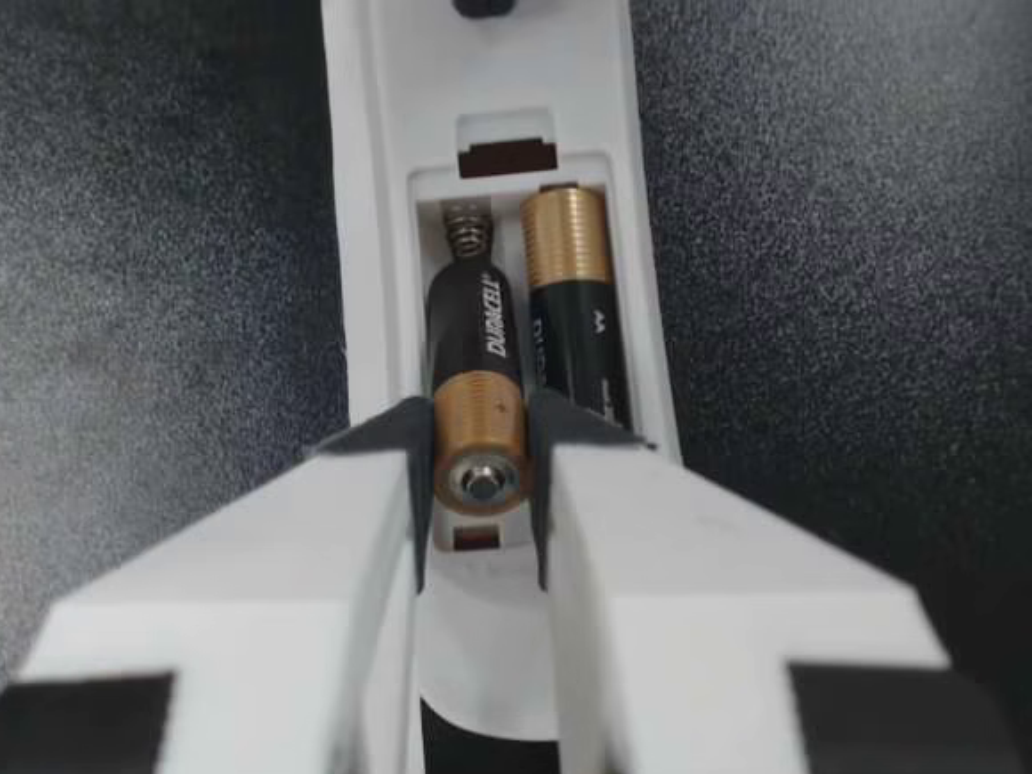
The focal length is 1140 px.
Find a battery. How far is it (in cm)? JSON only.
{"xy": [575, 324], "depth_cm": 17.3}
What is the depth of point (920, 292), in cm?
19.5
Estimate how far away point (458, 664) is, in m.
0.171
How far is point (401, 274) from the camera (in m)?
0.176
